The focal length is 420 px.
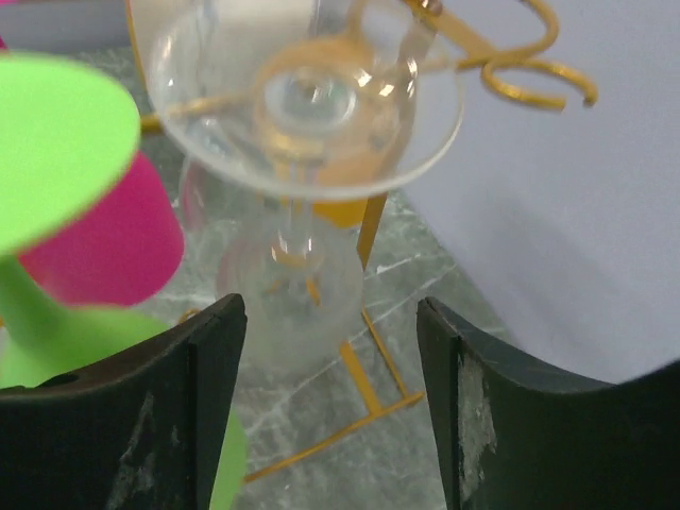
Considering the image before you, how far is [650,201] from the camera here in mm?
297

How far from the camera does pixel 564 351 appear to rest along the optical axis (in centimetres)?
41.4

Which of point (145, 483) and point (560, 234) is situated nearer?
point (145, 483)

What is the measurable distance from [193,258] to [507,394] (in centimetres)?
42.9

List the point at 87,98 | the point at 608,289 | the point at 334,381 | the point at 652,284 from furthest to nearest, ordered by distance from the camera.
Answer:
1. the point at 334,381
2. the point at 608,289
3. the point at 652,284
4. the point at 87,98

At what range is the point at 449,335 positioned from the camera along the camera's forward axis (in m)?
0.105

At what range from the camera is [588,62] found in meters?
0.300

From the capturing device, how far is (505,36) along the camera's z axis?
1.142 feet

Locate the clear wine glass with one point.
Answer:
[304,100]

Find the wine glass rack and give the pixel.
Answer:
[511, 91]

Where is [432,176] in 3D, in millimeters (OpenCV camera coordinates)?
(102, -91, 504)

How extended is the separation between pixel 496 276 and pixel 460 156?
0.138m

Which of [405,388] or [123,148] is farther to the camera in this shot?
[405,388]

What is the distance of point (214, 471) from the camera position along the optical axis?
0.372 feet

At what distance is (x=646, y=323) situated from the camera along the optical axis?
1.080 ft

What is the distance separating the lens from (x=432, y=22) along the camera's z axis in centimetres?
15.6

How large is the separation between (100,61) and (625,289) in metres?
0.716

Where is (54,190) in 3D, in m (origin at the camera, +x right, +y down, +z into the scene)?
(-0.046, -0.010, 0.065)

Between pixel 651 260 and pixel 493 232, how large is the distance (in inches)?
6.18
